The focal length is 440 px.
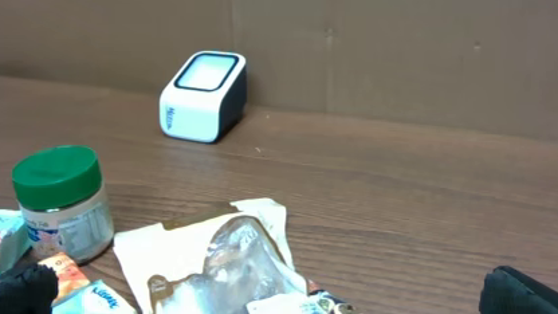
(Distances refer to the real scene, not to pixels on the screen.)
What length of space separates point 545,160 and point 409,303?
303 mm

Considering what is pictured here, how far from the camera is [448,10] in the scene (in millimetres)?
532

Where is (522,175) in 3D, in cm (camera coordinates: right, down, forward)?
(27.2, 2.0, 48.7)

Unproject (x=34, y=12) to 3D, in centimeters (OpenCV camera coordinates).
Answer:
(-46.1, -27.2, 79.5)

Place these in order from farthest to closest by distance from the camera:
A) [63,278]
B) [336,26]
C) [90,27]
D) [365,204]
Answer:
[90,27] → [336,26] → [365,204] → [63,278]

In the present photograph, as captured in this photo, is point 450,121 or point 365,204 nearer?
point 365,204

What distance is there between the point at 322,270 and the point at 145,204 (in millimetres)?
200

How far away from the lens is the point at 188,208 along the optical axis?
17.56 inches

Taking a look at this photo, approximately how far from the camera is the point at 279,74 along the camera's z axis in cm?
65.3

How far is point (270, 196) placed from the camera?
46.2cm

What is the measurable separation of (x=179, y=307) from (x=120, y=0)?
1.872 feet

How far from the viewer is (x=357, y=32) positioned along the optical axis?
0.584 meters

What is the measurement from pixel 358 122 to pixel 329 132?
0.175 ft

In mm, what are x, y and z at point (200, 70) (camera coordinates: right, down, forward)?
(-108, -120, 594)

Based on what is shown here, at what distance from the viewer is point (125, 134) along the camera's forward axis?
598 millimetres

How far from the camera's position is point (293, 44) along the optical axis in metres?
0.625

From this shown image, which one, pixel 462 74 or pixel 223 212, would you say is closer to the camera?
pixel 223 212

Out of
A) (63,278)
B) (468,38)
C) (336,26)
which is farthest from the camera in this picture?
(336,26)

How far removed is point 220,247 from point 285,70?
1.186ft

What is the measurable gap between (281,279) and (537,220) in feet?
0.865

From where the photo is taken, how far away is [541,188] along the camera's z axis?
465 mm

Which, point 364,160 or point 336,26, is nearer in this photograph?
point 364,160

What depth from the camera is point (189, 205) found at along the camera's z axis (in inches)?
17.74
